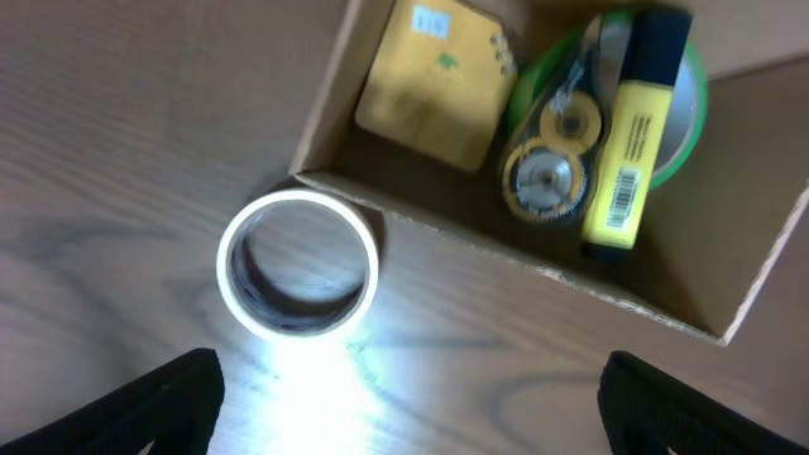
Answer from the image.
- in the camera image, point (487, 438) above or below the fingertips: below
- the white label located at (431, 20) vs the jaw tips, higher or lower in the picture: higher
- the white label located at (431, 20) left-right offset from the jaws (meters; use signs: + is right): +0.014
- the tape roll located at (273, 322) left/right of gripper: left
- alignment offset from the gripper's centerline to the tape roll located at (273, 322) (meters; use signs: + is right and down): [-0.079, +0.085]
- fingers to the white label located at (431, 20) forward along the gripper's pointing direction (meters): 0.183
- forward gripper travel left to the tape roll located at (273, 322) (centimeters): 12.2
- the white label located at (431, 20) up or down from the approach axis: up
